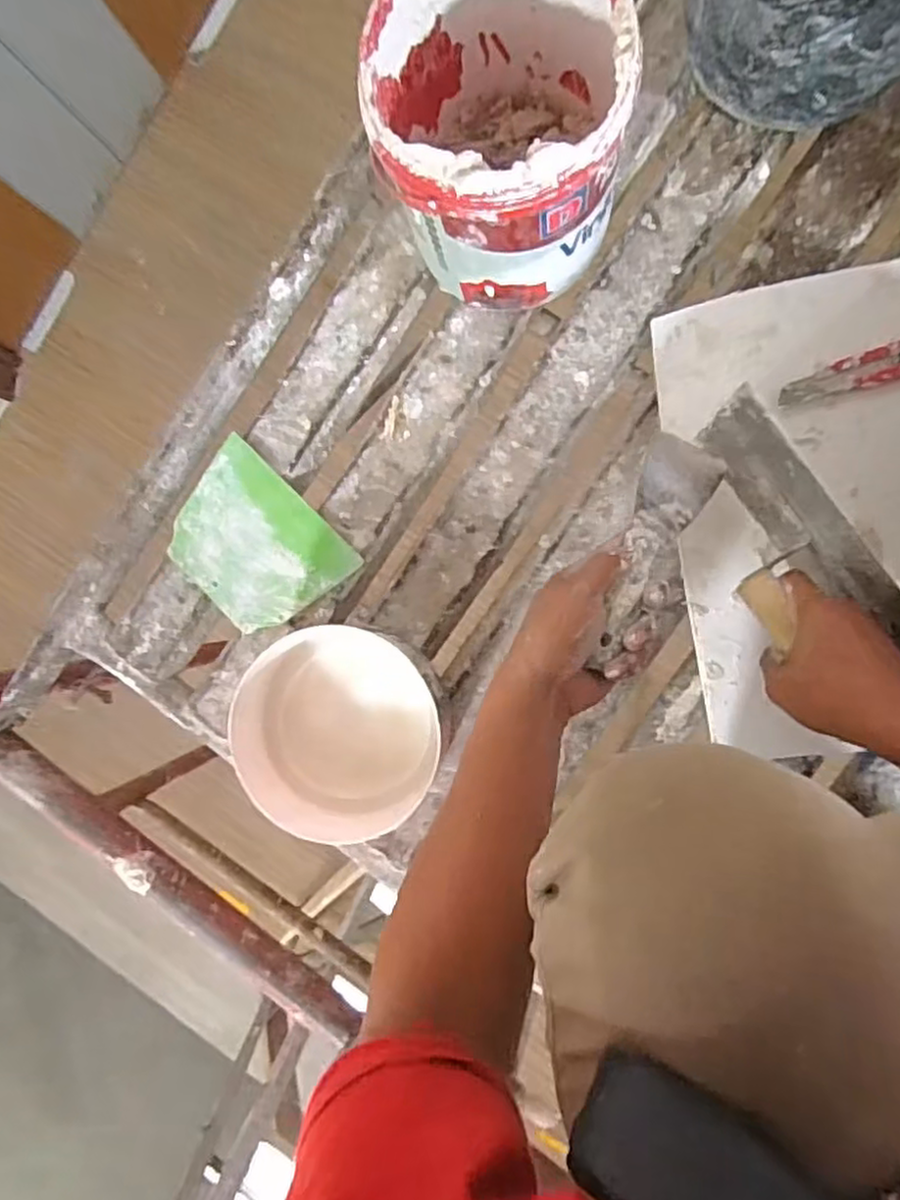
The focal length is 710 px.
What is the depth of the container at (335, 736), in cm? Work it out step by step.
Edges: (335, 625), (335, 847)
Physical size ≈ 19.6 cm
Apparent size = 847 − 625 = 222 px
Depth = focal length × physical size / apparent size = 710 × 19.6 / 222 = 62.7 cm
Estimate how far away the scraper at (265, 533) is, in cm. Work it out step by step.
Edges: (214, 456), (343, 583)
Physical size ≈ 17.0 cm
Apparent size = √((343 − 214)² + (583 − 456)²) = 181 px
Depth = focal length × physical size / apparent size = 710 × 17.0 / 181 = 66.7 cm
